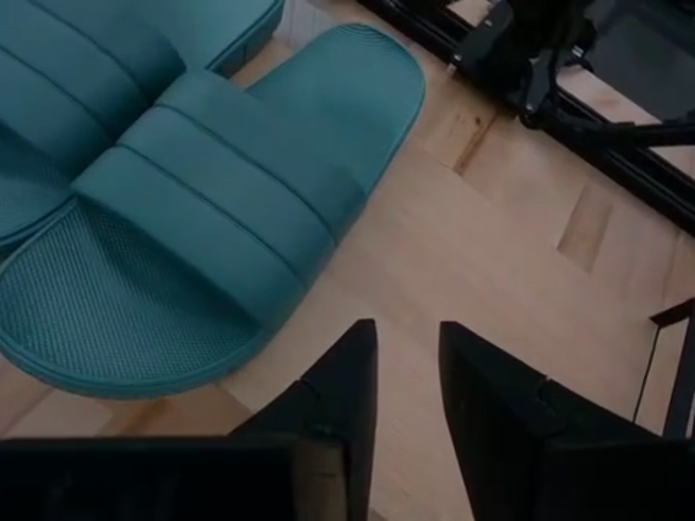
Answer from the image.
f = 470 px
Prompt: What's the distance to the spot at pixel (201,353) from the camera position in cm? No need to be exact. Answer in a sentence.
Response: I'd estimate 19 centimeters.

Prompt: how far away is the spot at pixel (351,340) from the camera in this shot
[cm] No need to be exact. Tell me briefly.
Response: Somewhere near 9 centimeters.

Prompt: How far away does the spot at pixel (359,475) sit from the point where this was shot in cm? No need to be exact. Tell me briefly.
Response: Depth: 7 centimeters.

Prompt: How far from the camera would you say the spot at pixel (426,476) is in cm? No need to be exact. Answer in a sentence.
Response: It's 21 centimeters away.

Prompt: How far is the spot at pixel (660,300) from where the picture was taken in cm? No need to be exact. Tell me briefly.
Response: Somewhere near 52 centimeters.

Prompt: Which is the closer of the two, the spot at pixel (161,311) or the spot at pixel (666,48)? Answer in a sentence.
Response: The spot at pixel (161,311) is the nearer one.

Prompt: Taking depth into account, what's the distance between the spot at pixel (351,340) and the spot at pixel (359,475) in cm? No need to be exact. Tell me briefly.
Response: 3 centimeters

